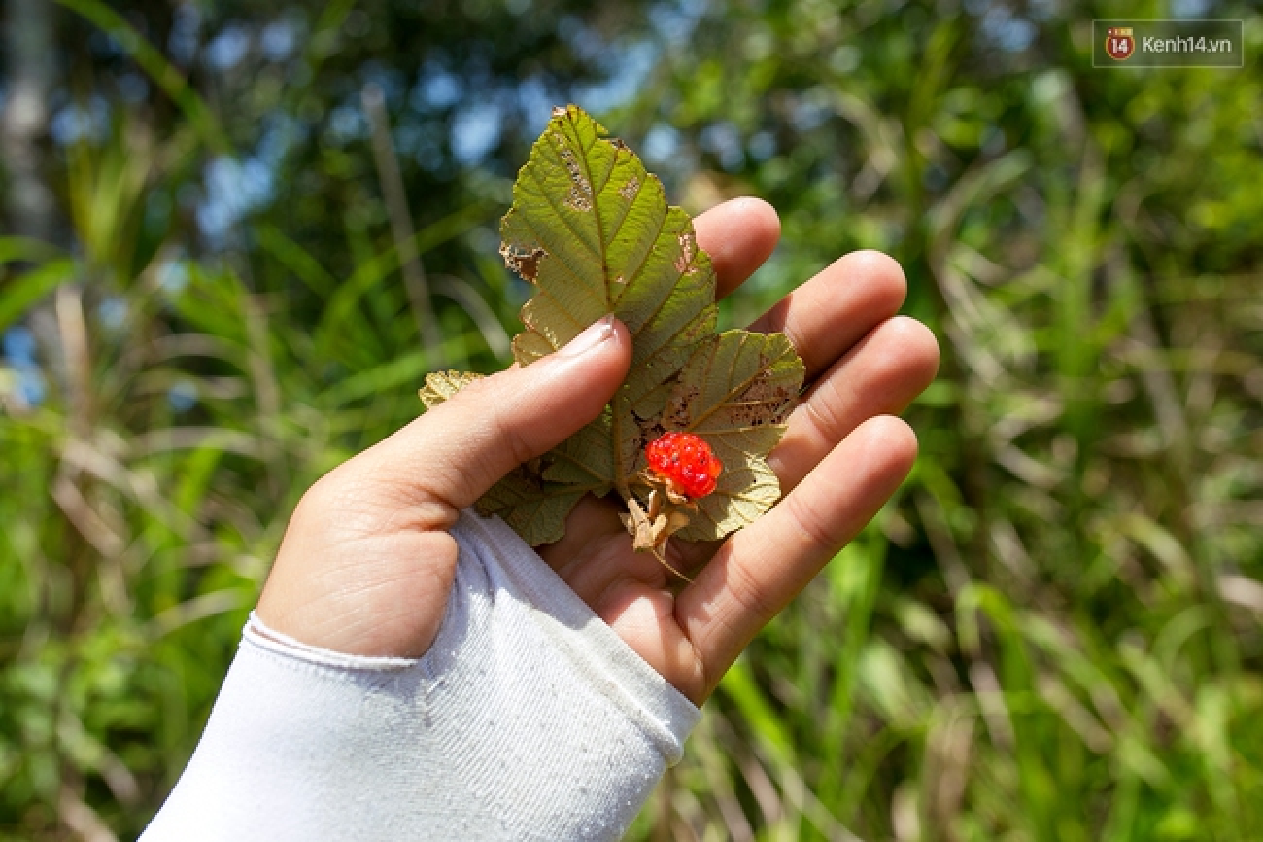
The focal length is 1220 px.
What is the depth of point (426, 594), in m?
0.247
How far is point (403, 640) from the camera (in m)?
0.244
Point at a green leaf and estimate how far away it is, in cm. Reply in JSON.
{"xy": [667, 323], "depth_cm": 26.2}
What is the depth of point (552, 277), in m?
0.256
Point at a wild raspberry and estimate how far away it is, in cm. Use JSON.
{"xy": [684, 463], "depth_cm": 25.7}
